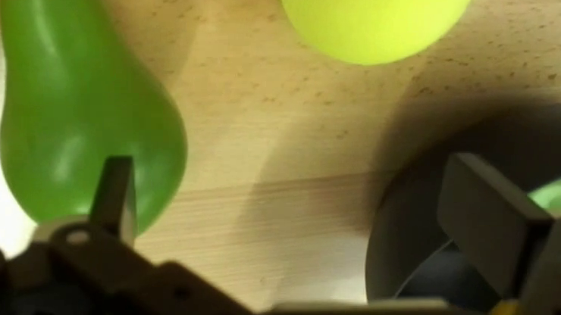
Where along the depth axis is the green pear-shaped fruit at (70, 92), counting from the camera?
0.155 m
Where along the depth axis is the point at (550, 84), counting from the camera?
0.266 m
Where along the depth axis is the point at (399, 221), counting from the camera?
0.252 m
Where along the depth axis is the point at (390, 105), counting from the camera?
0.249 m
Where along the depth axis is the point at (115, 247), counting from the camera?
0.102 m
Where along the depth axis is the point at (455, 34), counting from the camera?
0.236 m
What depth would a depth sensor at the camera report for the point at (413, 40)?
0.173 m
